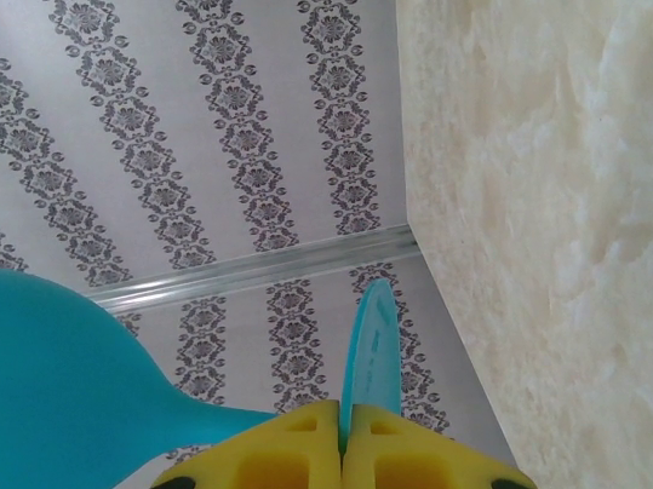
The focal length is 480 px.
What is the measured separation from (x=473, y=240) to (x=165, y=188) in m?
0.442

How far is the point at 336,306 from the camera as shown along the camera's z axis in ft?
2.321

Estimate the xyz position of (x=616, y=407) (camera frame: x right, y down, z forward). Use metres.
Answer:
(0.153, 0.086, 0.244)

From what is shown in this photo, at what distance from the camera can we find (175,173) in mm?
663

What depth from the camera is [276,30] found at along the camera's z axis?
1.844ft

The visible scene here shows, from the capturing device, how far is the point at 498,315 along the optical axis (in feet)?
1.310

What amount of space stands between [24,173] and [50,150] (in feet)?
0.171

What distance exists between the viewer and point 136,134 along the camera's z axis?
0.620 metres

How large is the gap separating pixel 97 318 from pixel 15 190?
24.82 inches

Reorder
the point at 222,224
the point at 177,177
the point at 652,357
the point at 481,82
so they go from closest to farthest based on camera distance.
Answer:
1. the point at 652,357
2. the point at 481,82
3. the point at 177,177
4. the point at 222,224

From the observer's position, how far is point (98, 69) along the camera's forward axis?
564 millimetres

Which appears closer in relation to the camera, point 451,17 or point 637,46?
point 637,46

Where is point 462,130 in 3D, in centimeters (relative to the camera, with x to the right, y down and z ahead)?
(11.4, -9.6, 39.7)

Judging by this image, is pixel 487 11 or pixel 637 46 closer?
pixel 637 46

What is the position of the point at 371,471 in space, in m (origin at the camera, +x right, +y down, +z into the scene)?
(0.006, 0.031, 0.065)

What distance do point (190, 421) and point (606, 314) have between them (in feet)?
0.692

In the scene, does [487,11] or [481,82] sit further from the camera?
[481,82]

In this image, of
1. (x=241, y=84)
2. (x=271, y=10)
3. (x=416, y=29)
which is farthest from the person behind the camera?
(x=241, y=84)

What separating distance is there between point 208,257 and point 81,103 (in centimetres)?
28.2

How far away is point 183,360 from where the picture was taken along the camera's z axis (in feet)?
2.218

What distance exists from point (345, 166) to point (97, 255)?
399mm

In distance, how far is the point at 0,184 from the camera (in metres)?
0.638

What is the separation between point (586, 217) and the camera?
0.236m
